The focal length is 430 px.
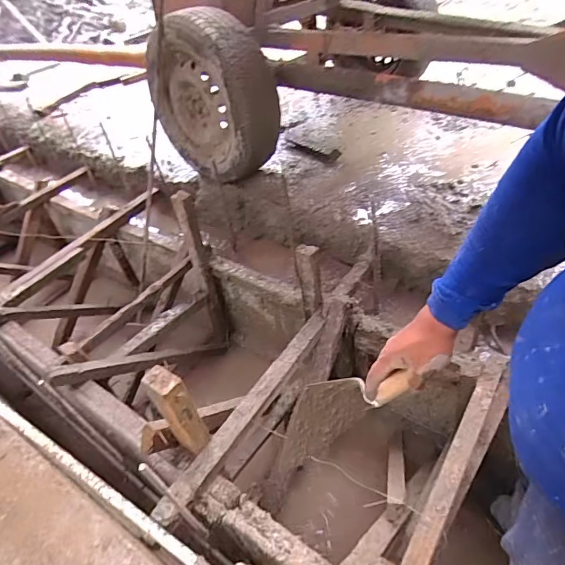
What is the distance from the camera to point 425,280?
4.260 feet

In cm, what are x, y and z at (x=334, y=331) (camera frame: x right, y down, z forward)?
(13.9, 13.2, 114.1)

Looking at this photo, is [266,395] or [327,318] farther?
[327,318]

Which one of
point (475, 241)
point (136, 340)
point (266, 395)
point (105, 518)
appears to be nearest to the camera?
point (475, 241)

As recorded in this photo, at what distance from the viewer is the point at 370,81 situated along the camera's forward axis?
1.28m

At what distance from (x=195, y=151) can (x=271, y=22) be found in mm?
523

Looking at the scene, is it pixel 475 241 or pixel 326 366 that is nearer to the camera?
pixel 475 241

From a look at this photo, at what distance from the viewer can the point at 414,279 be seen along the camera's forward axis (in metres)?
1.32

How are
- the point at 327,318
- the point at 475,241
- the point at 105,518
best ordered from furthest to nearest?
1. the point at 327,318
2. the point at 105,518
3. the point at 475,241

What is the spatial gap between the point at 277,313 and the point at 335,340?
337 millimetres

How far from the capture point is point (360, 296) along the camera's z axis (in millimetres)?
1354

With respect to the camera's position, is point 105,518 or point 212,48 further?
point 212,48

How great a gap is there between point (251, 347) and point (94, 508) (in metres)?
0.93

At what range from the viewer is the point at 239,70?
1294 mm

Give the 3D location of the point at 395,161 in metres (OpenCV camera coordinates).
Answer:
(0.432, -0.463, 1.635)

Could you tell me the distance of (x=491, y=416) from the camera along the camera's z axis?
3.152 feet

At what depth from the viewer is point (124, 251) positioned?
72.82 inches

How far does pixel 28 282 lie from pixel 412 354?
1339 mm

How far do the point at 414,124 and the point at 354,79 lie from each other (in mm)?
574

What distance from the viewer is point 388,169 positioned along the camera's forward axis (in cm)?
160.8

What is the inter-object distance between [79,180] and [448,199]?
1.62 metres

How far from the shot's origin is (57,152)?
214.4cm

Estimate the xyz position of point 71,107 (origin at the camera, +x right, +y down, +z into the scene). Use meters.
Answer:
(-1.199, -0.996, 2.420)
